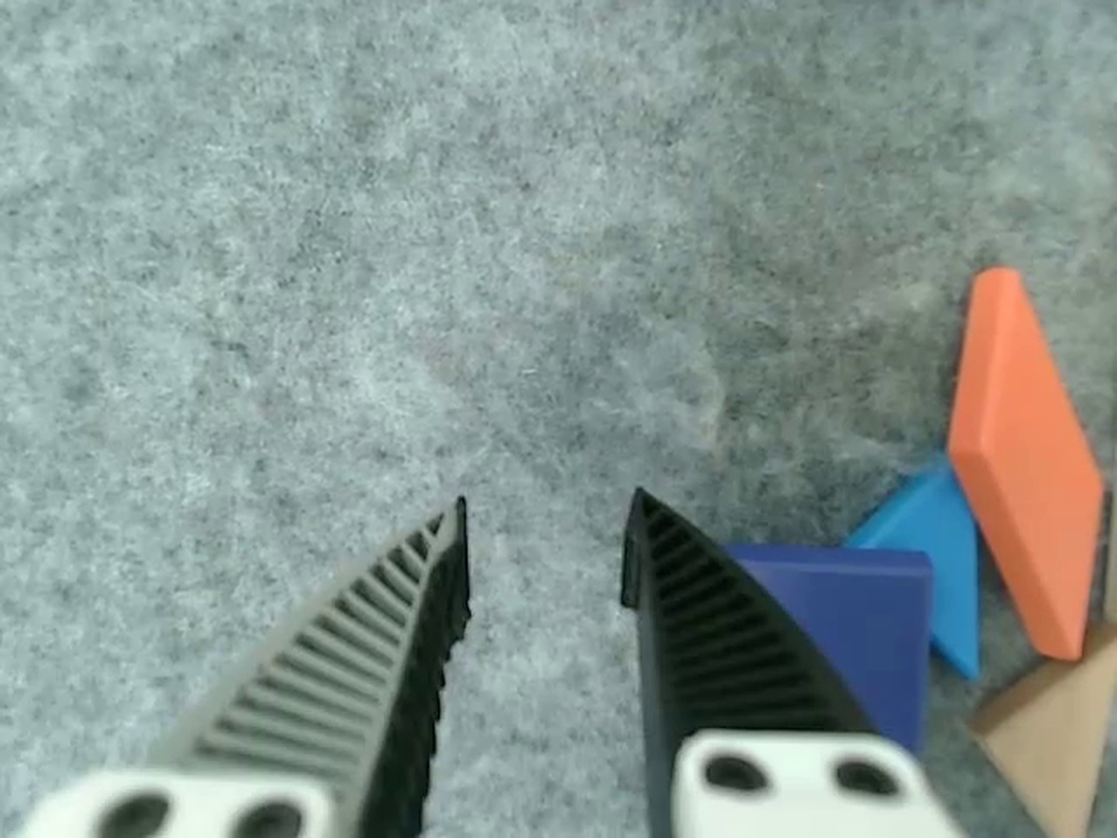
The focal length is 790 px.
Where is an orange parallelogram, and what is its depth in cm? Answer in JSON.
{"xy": [1018, 446], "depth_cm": 13.0}
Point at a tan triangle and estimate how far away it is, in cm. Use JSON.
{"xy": [1041, 732], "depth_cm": 14.8}
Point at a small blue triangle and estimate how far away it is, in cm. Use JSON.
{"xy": [929, 515], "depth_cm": 14.1}
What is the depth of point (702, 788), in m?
0.076
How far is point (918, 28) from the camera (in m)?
0.153
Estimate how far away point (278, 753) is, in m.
0.078
